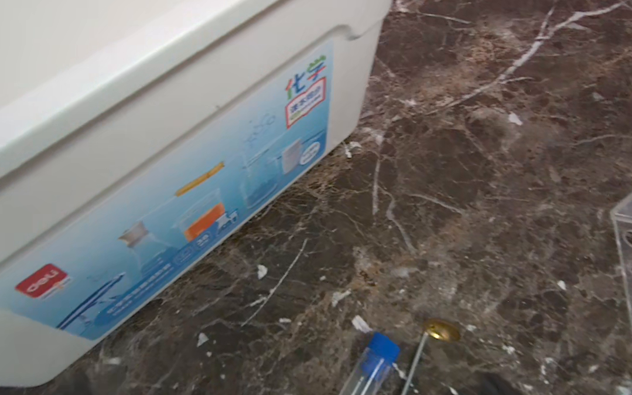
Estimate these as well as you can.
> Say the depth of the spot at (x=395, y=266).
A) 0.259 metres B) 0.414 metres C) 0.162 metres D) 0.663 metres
A) 0.259 metres
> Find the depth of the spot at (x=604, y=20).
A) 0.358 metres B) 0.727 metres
A) 0.358 metres
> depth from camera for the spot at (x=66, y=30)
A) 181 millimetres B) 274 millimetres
B) 274 millimetres
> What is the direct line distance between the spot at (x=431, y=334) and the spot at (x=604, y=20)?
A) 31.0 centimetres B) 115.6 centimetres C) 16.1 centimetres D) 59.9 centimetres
A) 31.0 centimetres
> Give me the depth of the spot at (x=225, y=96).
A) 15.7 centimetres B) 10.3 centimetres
A) 15.7 centimetres
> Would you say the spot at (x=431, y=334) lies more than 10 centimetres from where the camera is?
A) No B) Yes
B) Yes
